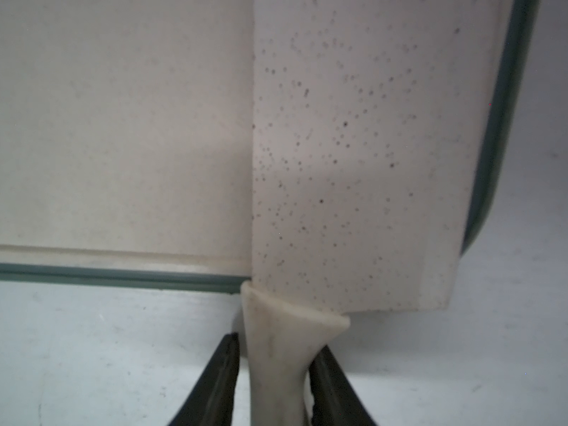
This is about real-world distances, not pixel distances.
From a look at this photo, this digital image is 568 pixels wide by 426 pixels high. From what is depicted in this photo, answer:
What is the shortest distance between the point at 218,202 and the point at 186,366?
7.1cm

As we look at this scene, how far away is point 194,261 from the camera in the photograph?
0.286ft

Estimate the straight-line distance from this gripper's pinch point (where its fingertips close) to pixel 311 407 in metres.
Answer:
0.03

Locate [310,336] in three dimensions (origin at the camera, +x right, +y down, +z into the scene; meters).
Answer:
(0.008, 0.038, 0.080)

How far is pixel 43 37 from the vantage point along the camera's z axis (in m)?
0.07

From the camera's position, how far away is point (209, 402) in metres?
0.06

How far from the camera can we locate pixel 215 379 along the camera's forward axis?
7.0 centimetres

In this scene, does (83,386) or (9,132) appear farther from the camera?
(83,386)

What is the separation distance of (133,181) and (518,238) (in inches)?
5.44

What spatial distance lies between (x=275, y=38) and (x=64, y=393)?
0.16m

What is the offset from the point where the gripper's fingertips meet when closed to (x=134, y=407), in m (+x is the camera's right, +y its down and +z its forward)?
(-0.061, 0.033, 0.009)

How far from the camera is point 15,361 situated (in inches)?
3.73

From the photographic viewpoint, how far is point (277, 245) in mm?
76

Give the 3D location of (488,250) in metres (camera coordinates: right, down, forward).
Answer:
(0.074, 0.013, 0.094)

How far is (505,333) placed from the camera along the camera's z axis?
0.335 ft

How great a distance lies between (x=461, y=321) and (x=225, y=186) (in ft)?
0.34

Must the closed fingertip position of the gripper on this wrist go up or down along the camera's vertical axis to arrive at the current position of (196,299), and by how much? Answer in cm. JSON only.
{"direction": "up", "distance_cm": 1.8}

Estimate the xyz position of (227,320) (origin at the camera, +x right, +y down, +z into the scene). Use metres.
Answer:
(-0.024, 0.041, 0.096)

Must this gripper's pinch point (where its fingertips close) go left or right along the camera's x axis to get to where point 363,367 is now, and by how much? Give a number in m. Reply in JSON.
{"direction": "right", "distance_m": 0.040}

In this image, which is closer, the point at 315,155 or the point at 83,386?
the point at 315,155

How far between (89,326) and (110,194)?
0.06 meters

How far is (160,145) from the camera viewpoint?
0.08 meters

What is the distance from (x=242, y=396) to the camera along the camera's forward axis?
10.6 cm

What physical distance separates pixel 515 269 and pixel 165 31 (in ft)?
0.47
